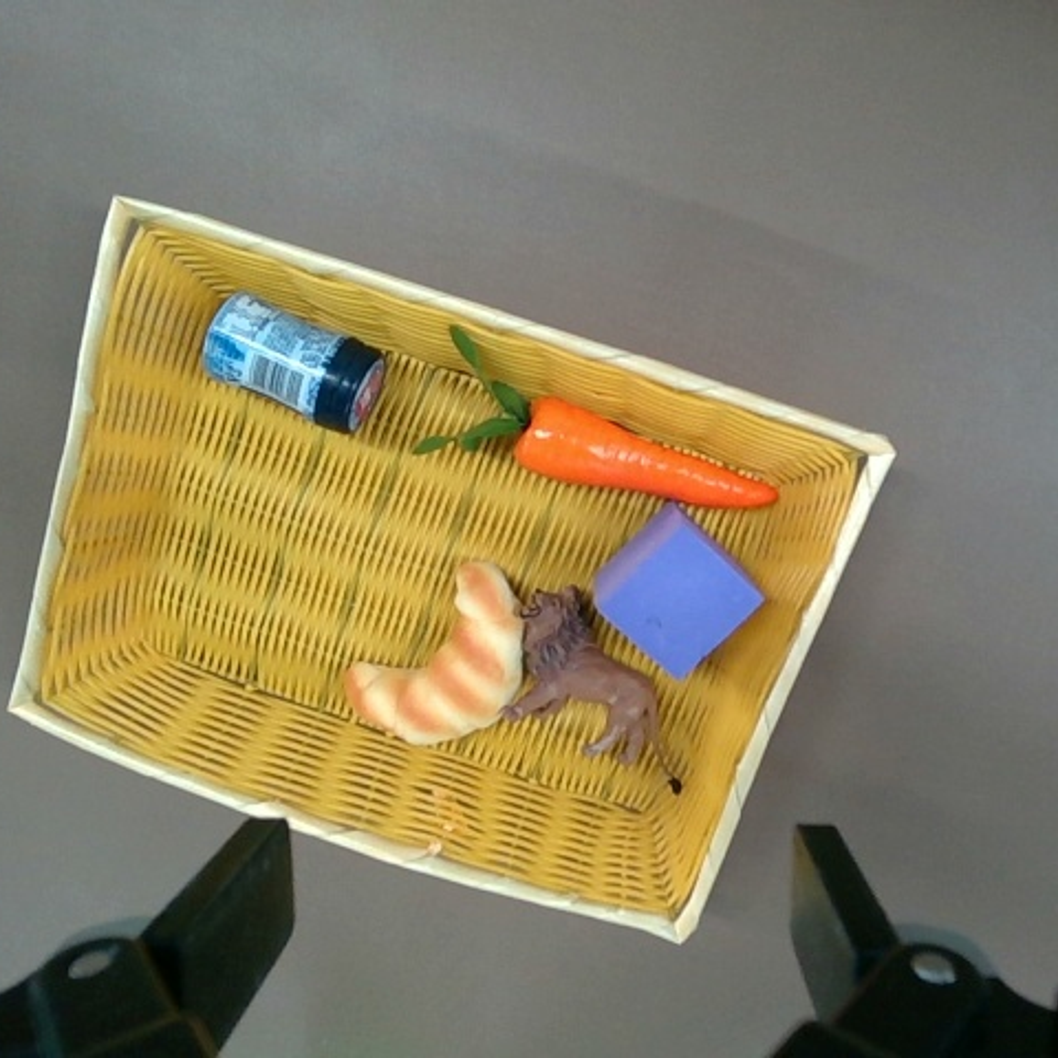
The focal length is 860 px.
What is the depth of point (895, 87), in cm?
44.0
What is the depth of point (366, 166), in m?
0.45
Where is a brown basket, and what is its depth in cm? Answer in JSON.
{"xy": [236, 552], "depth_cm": 49.1}
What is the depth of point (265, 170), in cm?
45.4
